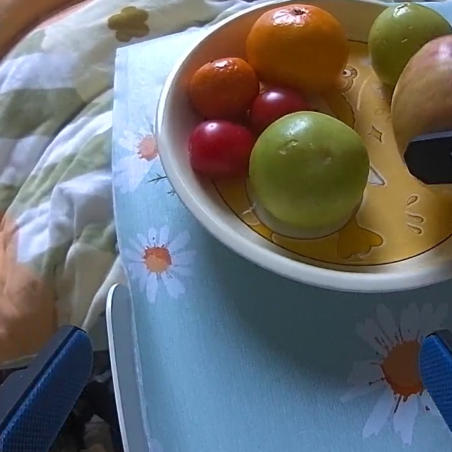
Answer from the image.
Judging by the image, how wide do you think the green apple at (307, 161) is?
Just about 4.8 centimetres.
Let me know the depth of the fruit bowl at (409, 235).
The camera is 17.9 centimetres from the fruit bowl at (409, 235).
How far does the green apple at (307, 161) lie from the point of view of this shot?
14.8 centimetres or so.
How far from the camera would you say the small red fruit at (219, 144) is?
Its depth is about 18.0 centimetres.
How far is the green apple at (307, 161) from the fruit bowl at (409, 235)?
Around 7.0 centimetres, point to point.
